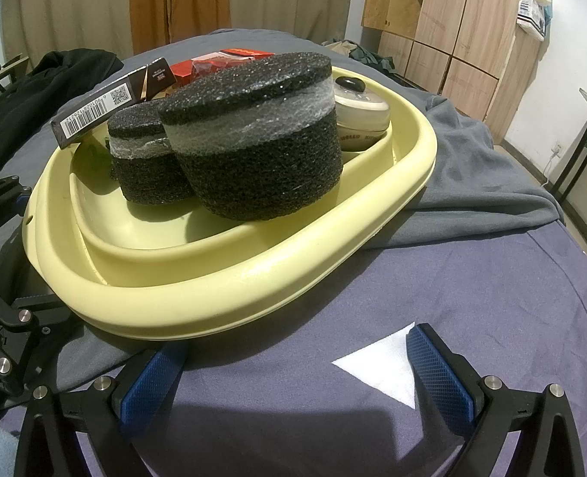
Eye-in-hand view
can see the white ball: 0
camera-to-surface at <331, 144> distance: 9.5 cm
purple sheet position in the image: <466, 300>
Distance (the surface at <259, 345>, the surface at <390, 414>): 7.0 cm
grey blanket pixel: <475, 180>
